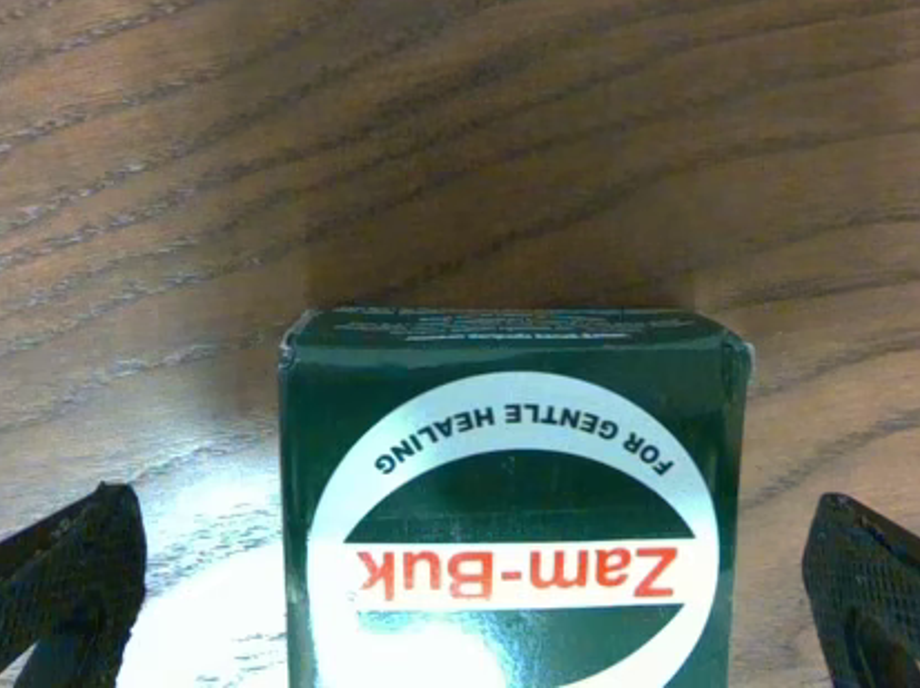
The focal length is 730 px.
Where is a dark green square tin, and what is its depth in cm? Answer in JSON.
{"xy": [511, 441], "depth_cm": 9.3}
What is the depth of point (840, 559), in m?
0.09
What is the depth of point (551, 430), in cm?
9.3
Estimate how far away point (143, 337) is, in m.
0.12
